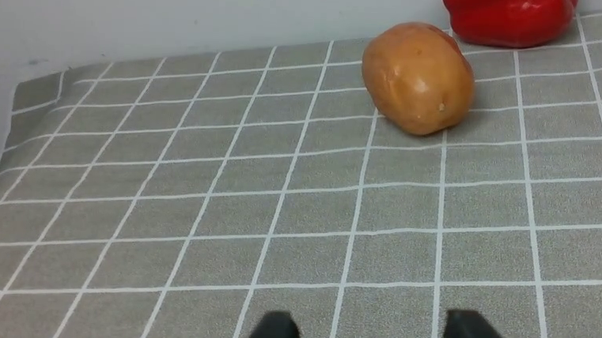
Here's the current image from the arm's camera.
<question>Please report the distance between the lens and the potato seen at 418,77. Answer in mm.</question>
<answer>408 millimeters.</answer>
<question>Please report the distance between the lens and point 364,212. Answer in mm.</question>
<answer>390 millimeters.</answer>
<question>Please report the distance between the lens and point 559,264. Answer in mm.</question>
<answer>331 millimeters.</answer>
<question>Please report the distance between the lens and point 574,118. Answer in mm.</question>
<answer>421 millimeters.</answer>
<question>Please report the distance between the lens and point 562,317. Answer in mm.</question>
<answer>306 millimeters.</answer>
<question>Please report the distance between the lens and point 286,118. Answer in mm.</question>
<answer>487 millimeters.</answer>
